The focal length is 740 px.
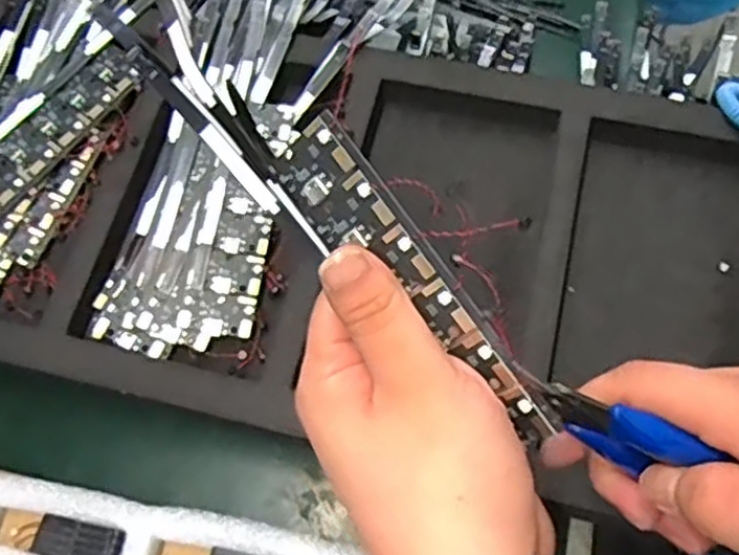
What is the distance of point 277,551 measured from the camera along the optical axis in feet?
1.057

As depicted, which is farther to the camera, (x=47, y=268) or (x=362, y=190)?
(x=47, y=268)

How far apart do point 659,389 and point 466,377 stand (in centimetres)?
6.6

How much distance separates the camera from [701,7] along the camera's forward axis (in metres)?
0.913

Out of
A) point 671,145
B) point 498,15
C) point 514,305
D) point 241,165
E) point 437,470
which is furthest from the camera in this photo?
point 498,15

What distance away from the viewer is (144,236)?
1.302 feet

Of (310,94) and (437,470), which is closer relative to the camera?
(437,470)

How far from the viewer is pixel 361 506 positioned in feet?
0.785

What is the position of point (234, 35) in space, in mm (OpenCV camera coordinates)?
(-77, -139, 424)

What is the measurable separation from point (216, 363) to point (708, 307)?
0.822ft

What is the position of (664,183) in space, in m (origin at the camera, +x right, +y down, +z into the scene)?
(0.161, -0.051, 0.404)

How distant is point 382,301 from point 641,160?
0.236 meters

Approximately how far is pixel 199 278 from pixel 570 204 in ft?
0.635

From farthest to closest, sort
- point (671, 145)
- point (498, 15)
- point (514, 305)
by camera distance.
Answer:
point (498, 15) → point (671, 145) → point (514, 305)

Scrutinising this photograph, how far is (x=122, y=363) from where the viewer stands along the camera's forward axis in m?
0.360

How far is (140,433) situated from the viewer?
41.8cm

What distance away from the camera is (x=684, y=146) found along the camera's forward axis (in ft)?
1.334

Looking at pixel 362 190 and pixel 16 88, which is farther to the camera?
pixel 16 88

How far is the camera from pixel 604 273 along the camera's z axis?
0.384m

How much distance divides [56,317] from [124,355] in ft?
0.139

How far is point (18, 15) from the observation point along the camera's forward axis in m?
0.438

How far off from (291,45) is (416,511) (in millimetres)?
288

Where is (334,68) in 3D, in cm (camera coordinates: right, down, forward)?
(-2.0, -11.6, 41.3)
